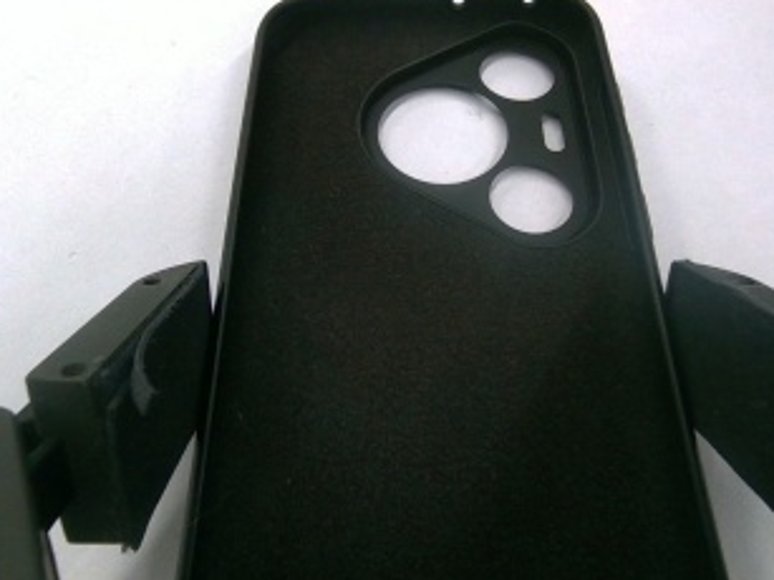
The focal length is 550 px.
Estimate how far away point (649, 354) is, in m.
0.088
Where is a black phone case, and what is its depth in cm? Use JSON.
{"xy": [450, 445], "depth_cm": 8.4}
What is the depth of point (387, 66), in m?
0.123
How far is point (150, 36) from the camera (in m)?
0.142
